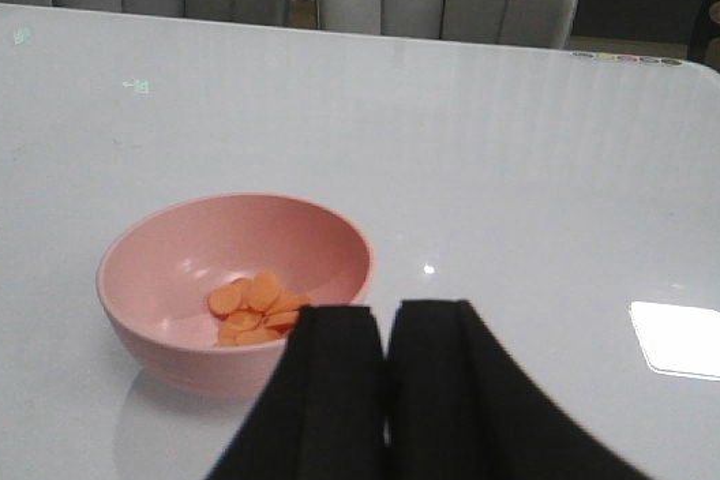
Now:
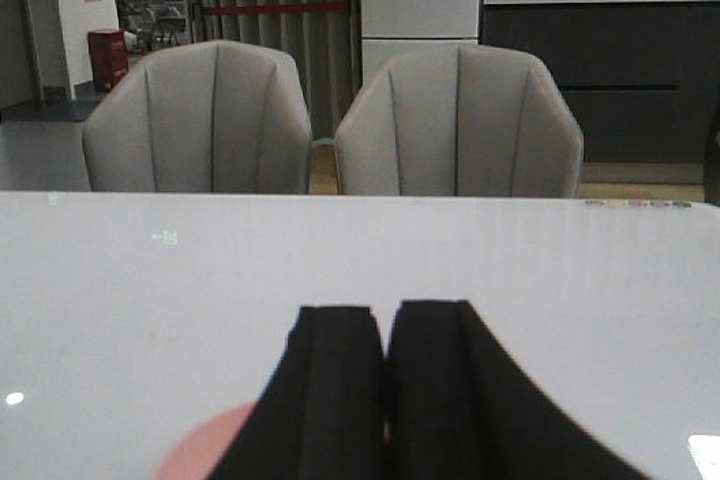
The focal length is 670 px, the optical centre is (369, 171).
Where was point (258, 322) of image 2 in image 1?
[228, 141]
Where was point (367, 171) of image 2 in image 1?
[349, 12]
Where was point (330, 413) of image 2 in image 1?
on the gripper
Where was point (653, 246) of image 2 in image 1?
[639, 98]
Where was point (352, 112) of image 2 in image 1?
out of view
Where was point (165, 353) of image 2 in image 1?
[130, 162]
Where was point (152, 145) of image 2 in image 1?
out of view
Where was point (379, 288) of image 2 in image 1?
[356, 119]
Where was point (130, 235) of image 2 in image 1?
[94, 51]
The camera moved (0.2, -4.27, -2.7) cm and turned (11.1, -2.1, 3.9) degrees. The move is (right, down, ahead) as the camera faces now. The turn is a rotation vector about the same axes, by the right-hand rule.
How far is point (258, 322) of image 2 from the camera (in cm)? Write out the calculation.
In image 1: (228, 141)
Lens distortion: small
Without the rotation = (228, 141) rotated by (-11.1, 2.1, -3.9) degrees = (255, 280)
Disparity in y = 280 - 322 = -42 px
Pixels from centre = 280 - 171 = 109 px
Depth = (focal length * move down - pixels from centre * move ahead) / disparity = (670 * (-4.27) - 109 * (-2.7)) / (-42) = (-2860.9 - (-294.3)) / (-42) = -2566.6 / (-42) = 61.1 cm
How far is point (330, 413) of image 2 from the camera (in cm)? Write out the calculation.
In image 1: it moves with the camera, so can't triangulate
Depth ≈ 8.3 cm
